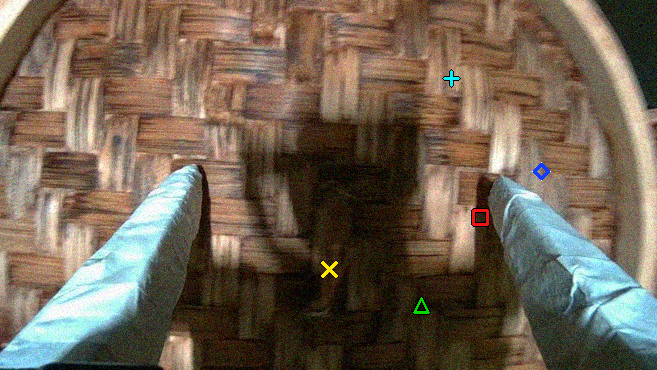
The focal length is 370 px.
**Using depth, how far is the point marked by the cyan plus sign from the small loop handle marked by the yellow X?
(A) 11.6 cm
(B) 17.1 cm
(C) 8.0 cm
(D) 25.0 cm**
C

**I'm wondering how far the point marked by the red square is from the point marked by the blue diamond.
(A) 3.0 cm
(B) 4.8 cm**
A

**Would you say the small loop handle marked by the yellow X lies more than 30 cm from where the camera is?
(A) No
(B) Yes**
A

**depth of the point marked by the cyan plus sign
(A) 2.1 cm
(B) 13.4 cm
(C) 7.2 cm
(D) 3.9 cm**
B

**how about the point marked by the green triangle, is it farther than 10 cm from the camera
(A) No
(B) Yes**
B

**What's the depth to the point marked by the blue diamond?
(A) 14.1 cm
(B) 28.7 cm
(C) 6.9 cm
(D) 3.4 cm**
A

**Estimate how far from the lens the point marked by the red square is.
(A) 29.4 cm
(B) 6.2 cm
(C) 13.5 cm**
C

